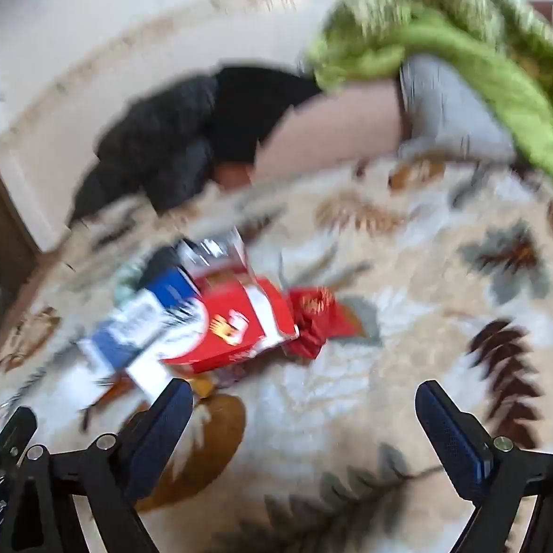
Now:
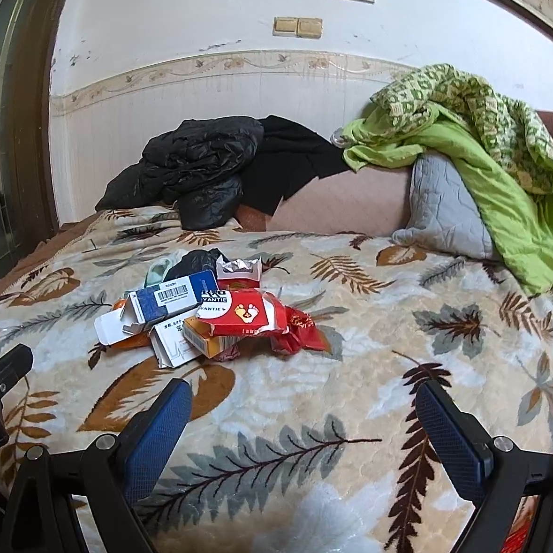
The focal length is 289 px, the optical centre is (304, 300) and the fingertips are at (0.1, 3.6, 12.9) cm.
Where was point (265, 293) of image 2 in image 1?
[255, 282]
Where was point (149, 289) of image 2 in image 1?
[108, 327]
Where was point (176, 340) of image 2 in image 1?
[161, 375]
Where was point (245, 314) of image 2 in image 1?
[228, 331]
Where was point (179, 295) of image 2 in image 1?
[146, 321]
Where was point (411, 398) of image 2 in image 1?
[482, 388]
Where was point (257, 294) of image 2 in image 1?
[242, 292]
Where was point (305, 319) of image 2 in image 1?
[321, 295]
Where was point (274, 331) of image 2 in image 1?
[277, 343]
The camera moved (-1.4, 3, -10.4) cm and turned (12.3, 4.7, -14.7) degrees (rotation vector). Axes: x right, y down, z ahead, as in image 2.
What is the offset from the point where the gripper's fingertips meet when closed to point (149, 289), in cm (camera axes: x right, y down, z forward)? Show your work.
Match in image 1: (108, 327)
Lens distortion: too large to triangulate
Estimated depth ≈ 27.3 cm
Right of the camera ≈ -16.3 cm
Down from the camera ≈ -1.2 cm
Offset = (right, down, depth) - fingertips = (-16.3, -1.2, 27.3) - (0.1, 3.6, 12.9) = (-16.4, -4.8, 14.4) cm
Is that point where the fingertips would close? no
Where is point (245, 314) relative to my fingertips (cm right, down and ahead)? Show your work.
Match in image 1: (228, 331)
Lens distortion: small
Without the rotation = (228, 331) rotated by (-12.3, -4.7, 14.7) degrees = (184, 372)
Disparity in x = 184 - 245 = -61 px
Pixels from centre = 184 - 304 = -120 px
Depth = (focal length * move right - pixels from centre * move ahead) / disparity = (289 * (-1.4) - (-120) * (-10.4)) / (-61) = (-404.6 - 1248) / (-61) = -1652.6 / (-61) = 27.1 cm
Right of the camera = (x - centre x) * depth / focal length = (245 - 304) * 27.1 / 289 = -5.5 cm
Down from the camera = (y - centre y) * depth / focal length = (314 - 300) * 27.1 / 289 = 1.3 cm
Offset = (right, down, depth) - fingertips = (-5.5, 1.3, 27.1) - (0.1, 3.6, 12.9) = (-5.6, -2.3, 14.2) cm
Is that point where the fingertips would close? no
